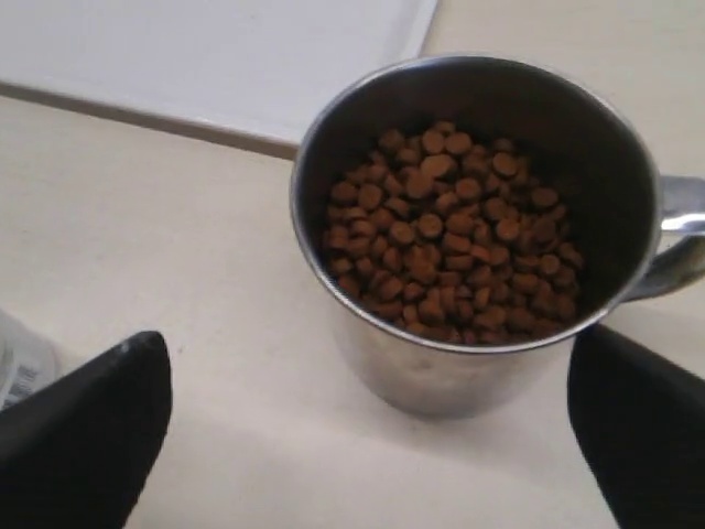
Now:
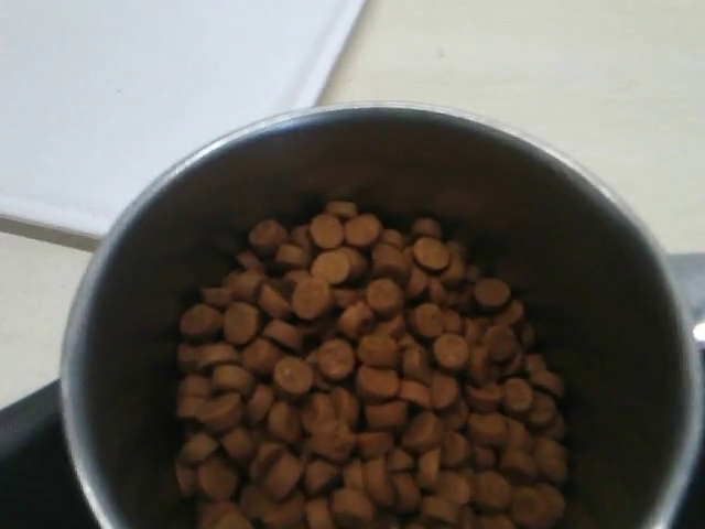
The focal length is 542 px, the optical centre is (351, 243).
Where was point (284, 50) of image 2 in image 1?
out of view
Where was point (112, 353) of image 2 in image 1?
on the gripper
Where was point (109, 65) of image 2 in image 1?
out of view
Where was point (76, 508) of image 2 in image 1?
on the gripper
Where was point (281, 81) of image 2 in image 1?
[389, 0]
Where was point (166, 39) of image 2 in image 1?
out of view
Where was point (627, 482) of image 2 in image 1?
on the gripper
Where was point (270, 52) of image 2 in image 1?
out of view
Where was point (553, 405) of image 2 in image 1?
moved
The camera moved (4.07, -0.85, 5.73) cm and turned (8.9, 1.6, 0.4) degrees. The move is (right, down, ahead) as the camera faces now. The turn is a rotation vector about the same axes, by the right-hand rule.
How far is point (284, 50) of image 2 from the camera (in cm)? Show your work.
Match in image 1: out of view, so can't triangulate
Estimated depth ≈ 24.9 cm
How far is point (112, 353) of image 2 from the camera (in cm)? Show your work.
Match in image 1: it moves with the camera, so can't triangulate
Estimated depth ≈ 9.5 cm
